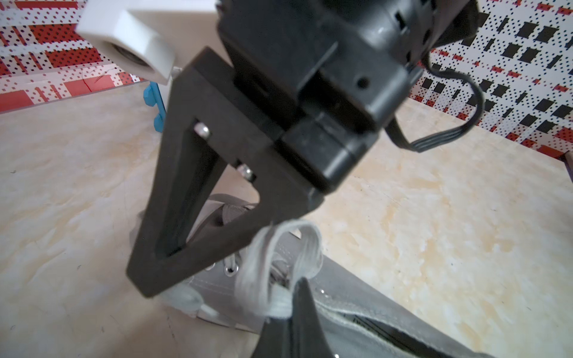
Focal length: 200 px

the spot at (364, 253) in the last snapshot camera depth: 0.21 m
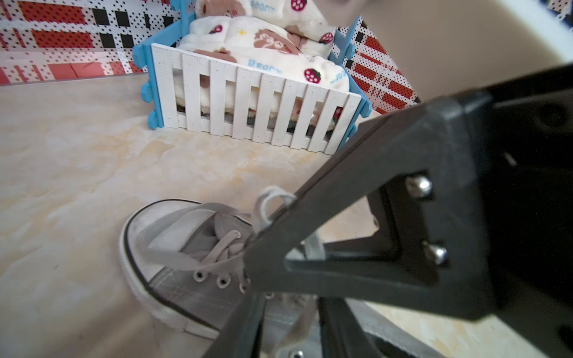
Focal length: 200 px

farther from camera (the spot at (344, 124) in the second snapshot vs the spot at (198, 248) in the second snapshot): The spot at (344, 124) in the second snapshot
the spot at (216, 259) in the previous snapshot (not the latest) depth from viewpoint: 0.08 m
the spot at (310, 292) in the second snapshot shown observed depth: 0.07 m
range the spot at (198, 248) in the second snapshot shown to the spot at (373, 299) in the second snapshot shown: 0.12 m
